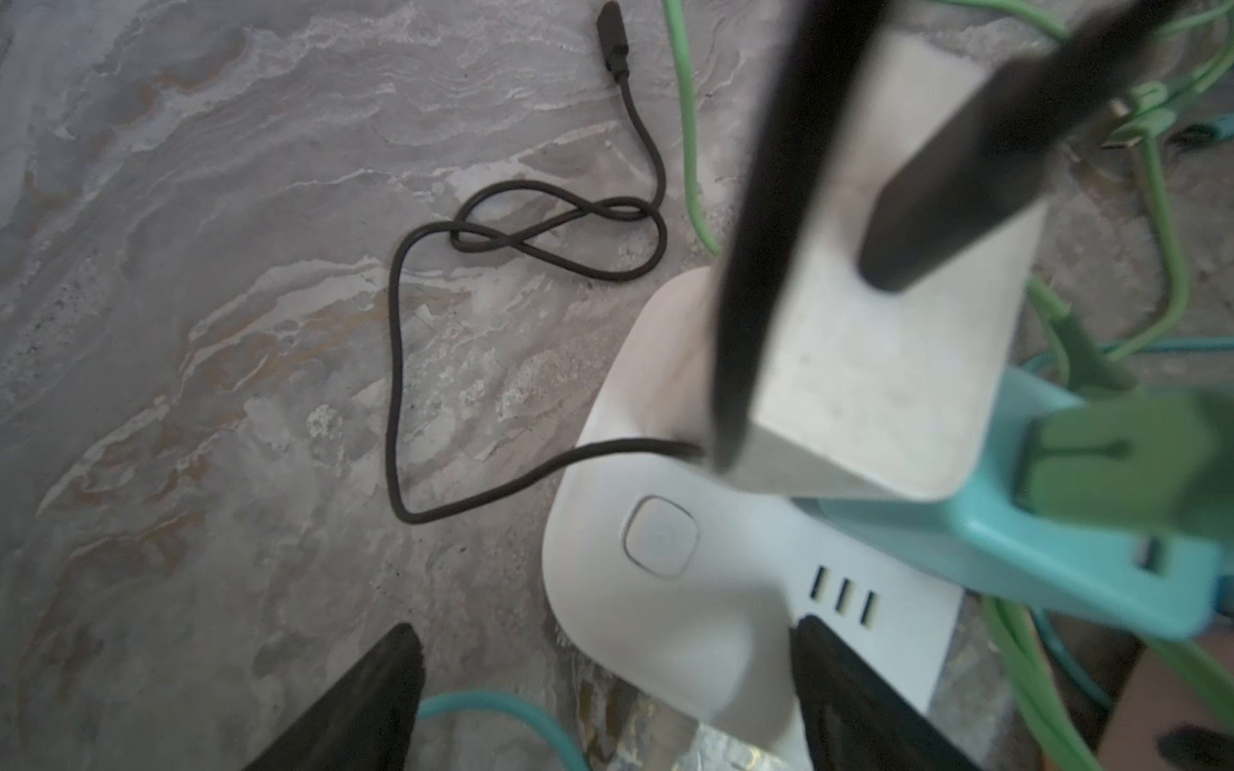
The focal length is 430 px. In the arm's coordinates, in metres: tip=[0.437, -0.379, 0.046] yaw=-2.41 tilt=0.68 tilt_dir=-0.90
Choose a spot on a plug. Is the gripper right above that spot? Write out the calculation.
Plug: at (614, 46)
Going straight down, the gripper lands at: (602, 642)
Offset right in the image ≈ 0.006 m
Offset up in the image ≈ 0.170 m
Image right, in the arm's axes = (cos(yaw), sin(yaw)) = (cos(-2.41), sin(-2.41)) = (-0.744, -0.668)
Image up, in the arm's axes = (-sin(yaw), cos(yaw)) = (0.668, -0.744)
Move = offset right × image right + offset up × image up = 0.006 × (-0.744, -0.668) + 0.170 × (0.668, -0.744) = (0.109, -0.130) m
New position = tip + move = (0.437, -0.379) + (0.109, -0.130) = (0.546, -0.509) m
Length of the move = √(0.109² + (-0.130)²) = 0.170 m
Lined up (within 0.02 m)? 0.170 ≥ 0.02, so no
